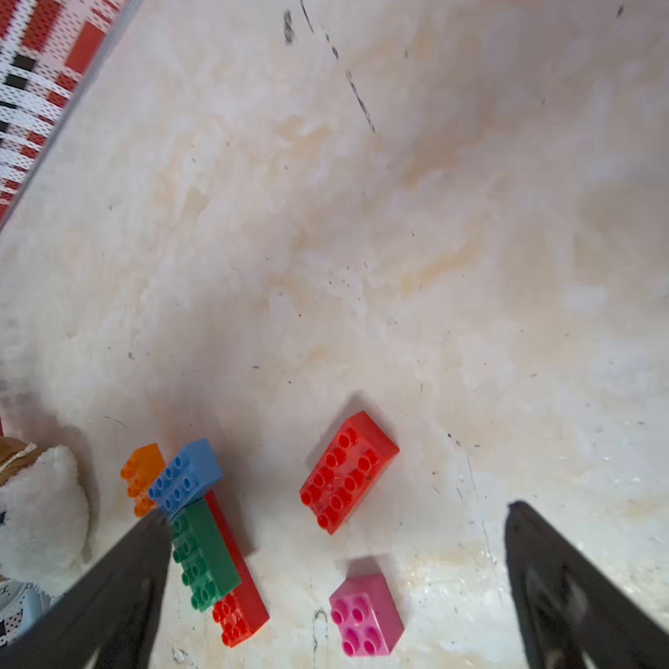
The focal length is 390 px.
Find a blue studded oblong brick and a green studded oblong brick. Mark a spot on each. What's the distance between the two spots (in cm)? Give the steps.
Blue studded oblong brick: pixel (186, 475), depth: about 28.6 cm
Green studded oblong brick: pixel (202, 554), depth: about 28.5 cm
Difference across the image: about 5.4 cm
Depth difference = 28.6 - 28.5 = 0.1 cm
Distance = sqrt(difference across the image^2 + depth difference^2) = sqrt(5.4^2 + 0.1^2) = 5.4 cm
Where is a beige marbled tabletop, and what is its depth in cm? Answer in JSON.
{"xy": [557, 270], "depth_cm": 18.3}
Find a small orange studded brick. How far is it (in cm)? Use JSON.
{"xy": [142, 478], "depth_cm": 33.0}
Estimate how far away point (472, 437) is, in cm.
20.8
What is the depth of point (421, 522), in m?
0.227
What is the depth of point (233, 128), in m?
0.305
